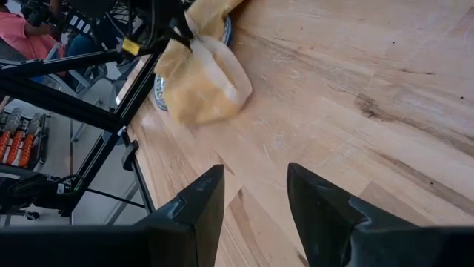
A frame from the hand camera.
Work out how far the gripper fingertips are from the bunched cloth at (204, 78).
25.0 cm
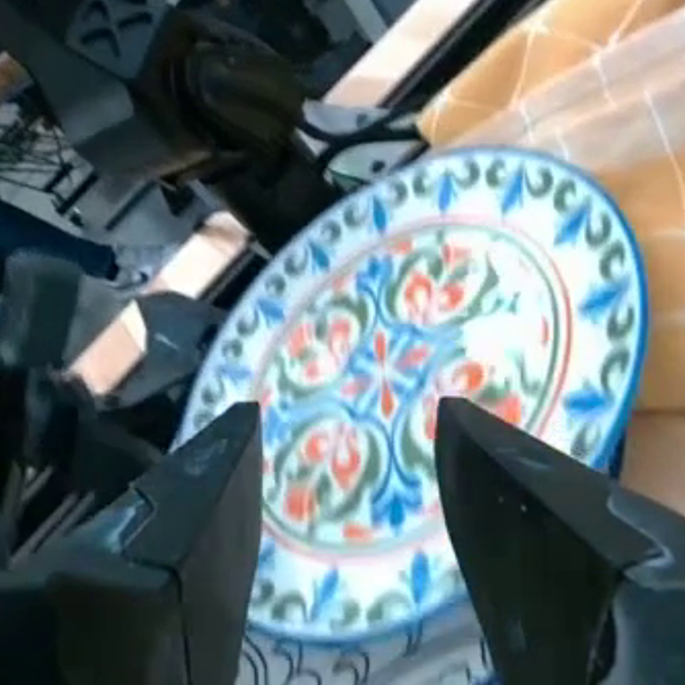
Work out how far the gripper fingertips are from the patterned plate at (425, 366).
15.6 cm
